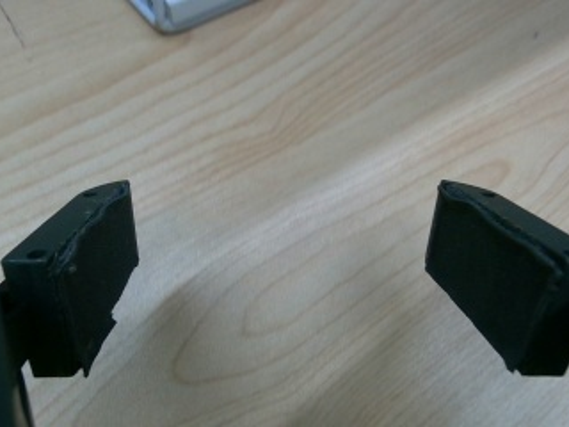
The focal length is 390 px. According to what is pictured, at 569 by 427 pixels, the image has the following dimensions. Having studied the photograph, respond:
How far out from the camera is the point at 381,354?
0.386 ft

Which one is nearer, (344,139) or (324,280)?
(324,280)

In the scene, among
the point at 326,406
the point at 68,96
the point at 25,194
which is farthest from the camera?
the point at 68,96

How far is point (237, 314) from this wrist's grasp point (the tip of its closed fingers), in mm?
41

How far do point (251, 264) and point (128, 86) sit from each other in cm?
9.9

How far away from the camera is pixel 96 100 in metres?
0.160

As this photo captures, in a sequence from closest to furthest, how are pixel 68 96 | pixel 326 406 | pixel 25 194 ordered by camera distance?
pixel 326 406, pixel 25 194, pixel 68 96

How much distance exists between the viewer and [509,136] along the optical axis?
0.154 meters

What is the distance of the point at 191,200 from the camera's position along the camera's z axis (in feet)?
0.458

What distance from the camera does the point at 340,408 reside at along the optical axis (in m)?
0.111

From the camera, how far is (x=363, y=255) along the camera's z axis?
0.132 meters

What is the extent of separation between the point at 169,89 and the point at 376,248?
10.8cm

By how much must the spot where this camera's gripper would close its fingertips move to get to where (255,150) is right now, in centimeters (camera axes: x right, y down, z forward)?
(-0.8, -2.0, 4.2)

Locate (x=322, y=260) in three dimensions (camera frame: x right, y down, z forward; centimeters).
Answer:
(1.3, 1.6, 13.0)

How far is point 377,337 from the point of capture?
120 millimetres

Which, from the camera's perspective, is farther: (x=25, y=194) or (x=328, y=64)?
(x=328, y=64)

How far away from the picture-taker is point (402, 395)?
0.372ft

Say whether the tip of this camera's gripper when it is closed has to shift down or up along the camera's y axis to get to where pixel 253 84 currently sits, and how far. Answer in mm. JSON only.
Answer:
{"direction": "up", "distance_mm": 51}

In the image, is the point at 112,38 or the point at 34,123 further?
the point at 112,38

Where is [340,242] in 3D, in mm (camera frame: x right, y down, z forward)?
(19, 10, 133)

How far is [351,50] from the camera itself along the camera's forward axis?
175mm

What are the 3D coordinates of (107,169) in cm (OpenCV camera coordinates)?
(-6.8, -1.7, 14.4)

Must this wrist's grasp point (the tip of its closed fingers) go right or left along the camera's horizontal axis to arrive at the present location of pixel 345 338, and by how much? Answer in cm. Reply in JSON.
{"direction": "right", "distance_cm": 2.2}

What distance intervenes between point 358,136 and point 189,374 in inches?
4.15

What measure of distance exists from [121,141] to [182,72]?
0.044 m

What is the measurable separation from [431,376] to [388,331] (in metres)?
0.017

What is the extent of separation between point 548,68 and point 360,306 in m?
0.134
